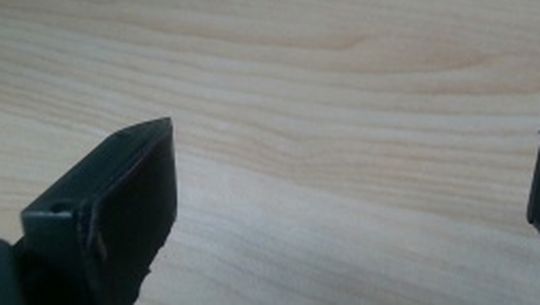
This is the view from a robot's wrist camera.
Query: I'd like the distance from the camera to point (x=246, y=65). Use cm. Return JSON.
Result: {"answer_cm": 19.7}
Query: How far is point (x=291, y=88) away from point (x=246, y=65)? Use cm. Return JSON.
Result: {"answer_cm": 2.5}
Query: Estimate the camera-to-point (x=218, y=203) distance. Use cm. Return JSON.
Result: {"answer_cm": 15.1}
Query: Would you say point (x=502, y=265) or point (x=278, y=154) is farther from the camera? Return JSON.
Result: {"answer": "point (x=278, y=154)"}
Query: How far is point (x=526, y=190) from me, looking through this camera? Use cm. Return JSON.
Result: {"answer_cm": 14.0}
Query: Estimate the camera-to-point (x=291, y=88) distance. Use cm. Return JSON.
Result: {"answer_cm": 18.4}
